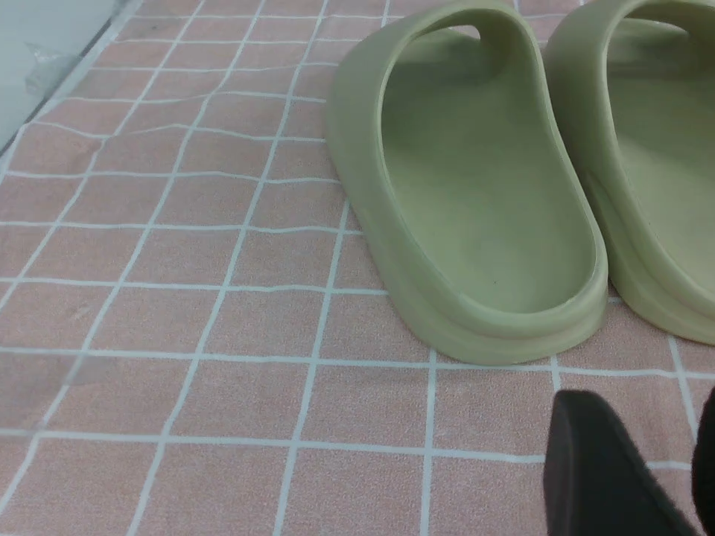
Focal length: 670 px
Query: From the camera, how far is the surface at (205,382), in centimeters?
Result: Estimated at 27.2 centimeters.
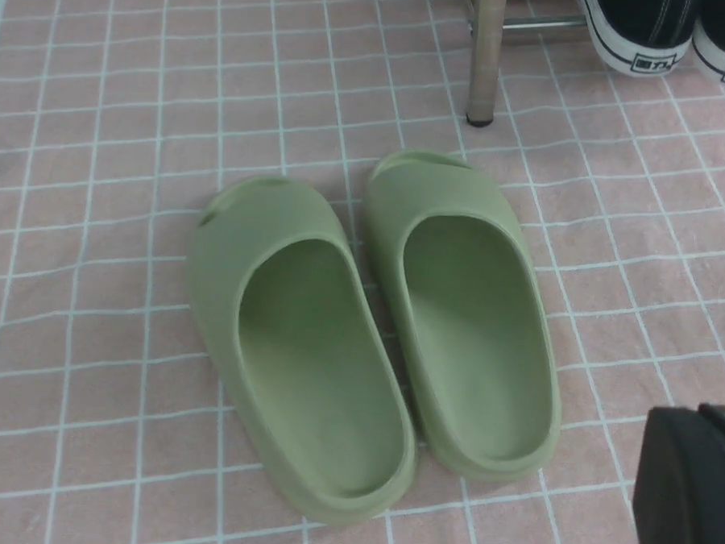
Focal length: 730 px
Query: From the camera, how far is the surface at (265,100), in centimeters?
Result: Estimated at 62.8 centimeters.
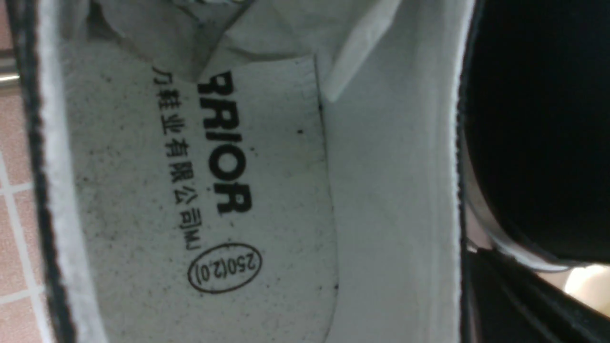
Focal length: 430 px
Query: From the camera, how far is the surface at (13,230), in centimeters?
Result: Estimated at 16.7 centimeters.
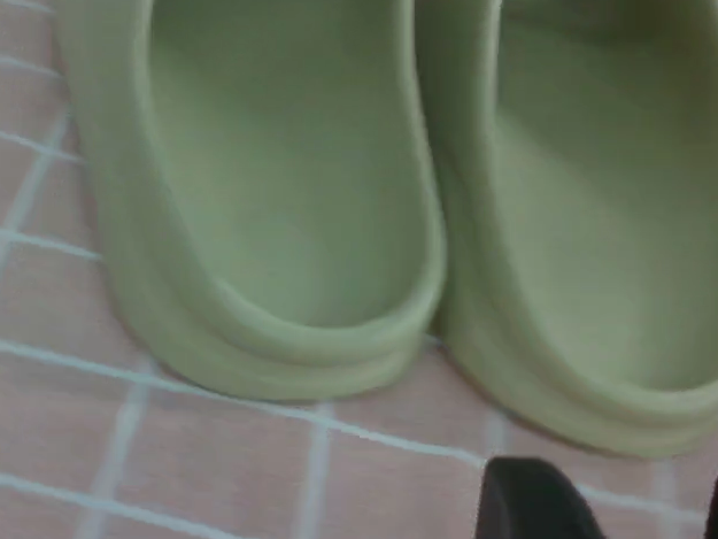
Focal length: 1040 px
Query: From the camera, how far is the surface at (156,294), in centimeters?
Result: Estimated at 25.4 centimeters.
